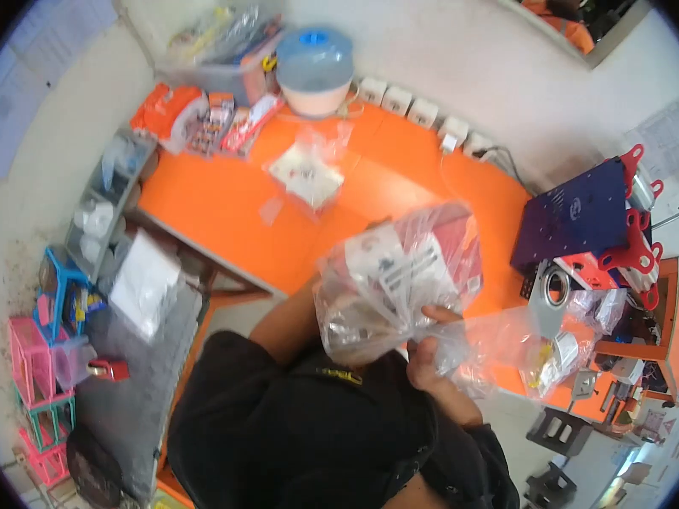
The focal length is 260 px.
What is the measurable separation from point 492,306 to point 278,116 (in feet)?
2.915

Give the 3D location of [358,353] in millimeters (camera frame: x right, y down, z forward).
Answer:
(21, 112, 278)

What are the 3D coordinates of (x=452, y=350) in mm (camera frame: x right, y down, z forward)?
(106, 90, 216)

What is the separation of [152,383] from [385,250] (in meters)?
0.848

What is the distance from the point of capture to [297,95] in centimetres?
64.1

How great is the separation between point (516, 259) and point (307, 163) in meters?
0.684

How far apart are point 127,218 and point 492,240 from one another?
3.859ft

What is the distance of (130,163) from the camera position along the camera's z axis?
0.606m

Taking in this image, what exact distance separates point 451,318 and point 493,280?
619 mm

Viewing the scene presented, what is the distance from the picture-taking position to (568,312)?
63.8 cm

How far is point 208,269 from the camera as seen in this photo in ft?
4.393

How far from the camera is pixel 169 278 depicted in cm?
62.3

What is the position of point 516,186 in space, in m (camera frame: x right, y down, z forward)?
(0.581, -0.228, 0.696)

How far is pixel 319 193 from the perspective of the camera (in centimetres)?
64.0

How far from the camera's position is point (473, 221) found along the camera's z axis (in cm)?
26.7

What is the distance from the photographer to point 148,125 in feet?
1.946

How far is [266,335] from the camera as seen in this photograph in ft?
1.281

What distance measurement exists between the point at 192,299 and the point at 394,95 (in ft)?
2.817
